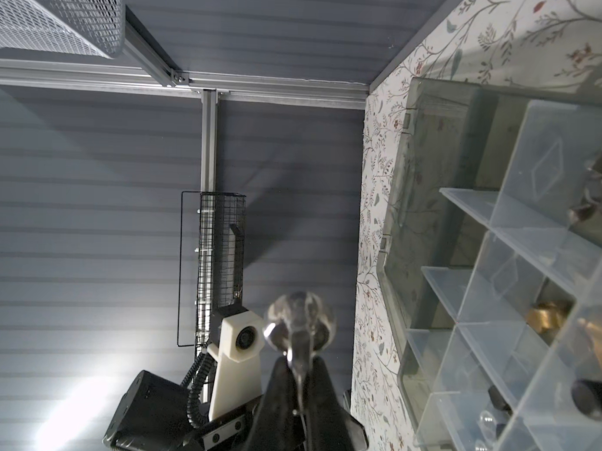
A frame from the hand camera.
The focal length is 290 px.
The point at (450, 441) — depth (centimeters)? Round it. Looks like 28 cm.
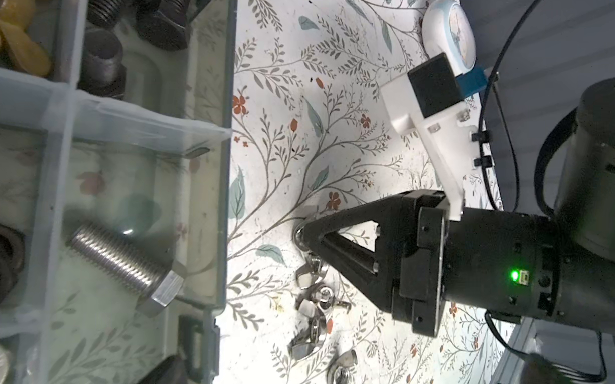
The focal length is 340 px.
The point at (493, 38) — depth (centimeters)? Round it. Looks like 55 cm.
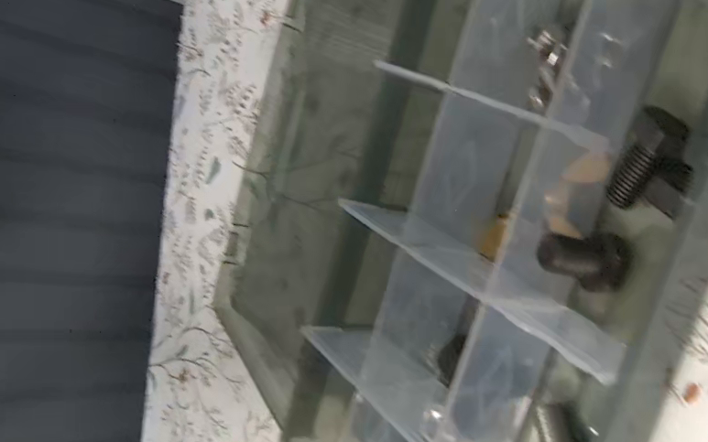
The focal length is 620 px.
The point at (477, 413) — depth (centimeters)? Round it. Looks like 26 cm.
